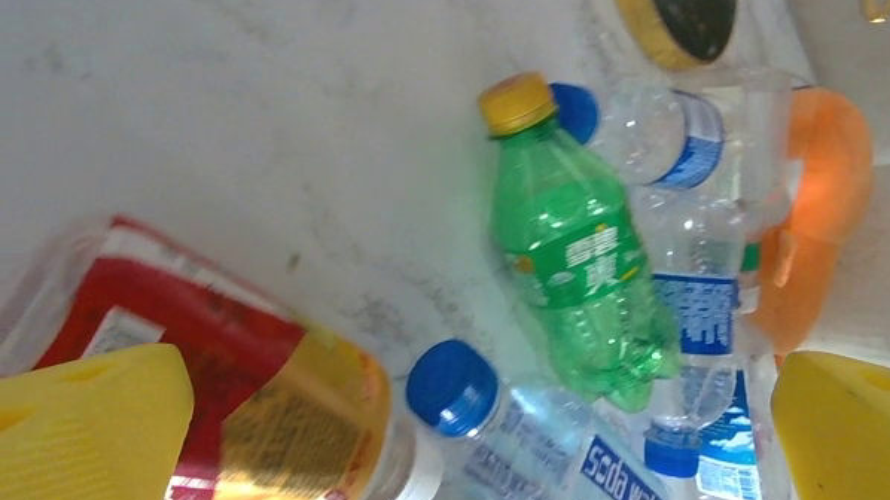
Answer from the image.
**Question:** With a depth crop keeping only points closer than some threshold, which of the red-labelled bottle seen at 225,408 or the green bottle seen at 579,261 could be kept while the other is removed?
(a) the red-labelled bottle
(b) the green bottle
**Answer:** (a)

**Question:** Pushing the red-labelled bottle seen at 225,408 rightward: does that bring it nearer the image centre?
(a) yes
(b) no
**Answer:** (a)

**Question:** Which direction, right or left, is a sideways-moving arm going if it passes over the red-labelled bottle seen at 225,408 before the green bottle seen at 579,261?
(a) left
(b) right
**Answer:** (b)

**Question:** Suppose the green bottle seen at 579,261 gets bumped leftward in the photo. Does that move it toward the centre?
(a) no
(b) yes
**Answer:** (b)

